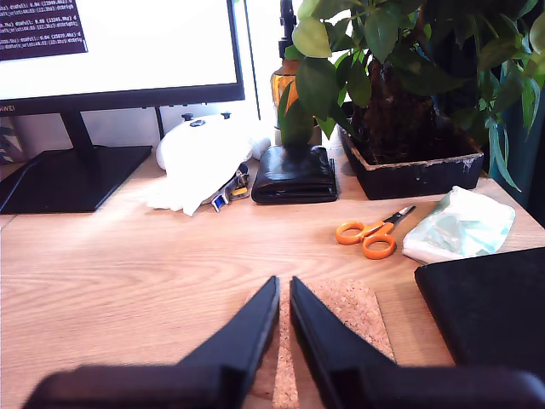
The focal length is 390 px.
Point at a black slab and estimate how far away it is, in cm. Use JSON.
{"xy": [485, 307], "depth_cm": 24.3}
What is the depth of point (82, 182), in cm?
50.6
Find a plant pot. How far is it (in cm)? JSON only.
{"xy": [409, 166], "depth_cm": 39.0}
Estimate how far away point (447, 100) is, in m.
0.49
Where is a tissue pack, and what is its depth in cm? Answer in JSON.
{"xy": [460, 224], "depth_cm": 32.4}
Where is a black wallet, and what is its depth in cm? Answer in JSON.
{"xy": [296, 175], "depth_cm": 42.9}
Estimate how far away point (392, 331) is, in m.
0.26
